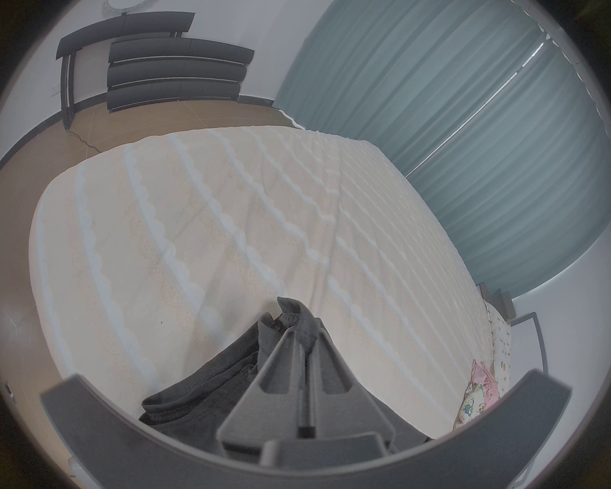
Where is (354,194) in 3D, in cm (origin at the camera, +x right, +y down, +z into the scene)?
(12.9, -13.0, 40.9)

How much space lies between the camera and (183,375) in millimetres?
98

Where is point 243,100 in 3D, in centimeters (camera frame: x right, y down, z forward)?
(-67.5, -159.2, 140.1)

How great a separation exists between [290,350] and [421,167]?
1566mm

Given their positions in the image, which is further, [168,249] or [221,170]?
[221,170]

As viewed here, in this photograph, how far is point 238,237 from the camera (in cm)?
19.3

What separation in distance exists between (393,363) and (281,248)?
0.257m

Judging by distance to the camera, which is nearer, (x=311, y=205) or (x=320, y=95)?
(x=311, y=205)

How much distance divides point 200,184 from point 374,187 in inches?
19.95

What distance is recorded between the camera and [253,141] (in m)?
0.296

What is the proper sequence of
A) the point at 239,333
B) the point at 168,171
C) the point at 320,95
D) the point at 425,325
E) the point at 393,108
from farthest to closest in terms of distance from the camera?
1. the point at 320,95
2. the point at 393,108
3. the point at 425,325
4. the point at 168,171
5. the point at 239,333

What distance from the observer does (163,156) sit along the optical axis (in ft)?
0.579

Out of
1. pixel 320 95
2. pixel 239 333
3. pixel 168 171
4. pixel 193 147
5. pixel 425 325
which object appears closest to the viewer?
pixel 239 333

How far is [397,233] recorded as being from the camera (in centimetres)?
42.6

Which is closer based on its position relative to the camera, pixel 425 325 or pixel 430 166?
pixel 425 325

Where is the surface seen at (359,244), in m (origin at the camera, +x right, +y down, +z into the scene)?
(0.104, 0.000, 0.309)

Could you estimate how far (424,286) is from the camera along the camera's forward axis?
37.3 cm

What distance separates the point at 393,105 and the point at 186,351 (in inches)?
69.45

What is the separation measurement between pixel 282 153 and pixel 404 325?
0.433m

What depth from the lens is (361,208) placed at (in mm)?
387

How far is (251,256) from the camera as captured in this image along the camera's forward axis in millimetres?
190

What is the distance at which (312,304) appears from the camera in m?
0.198

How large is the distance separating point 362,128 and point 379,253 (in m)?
1.499
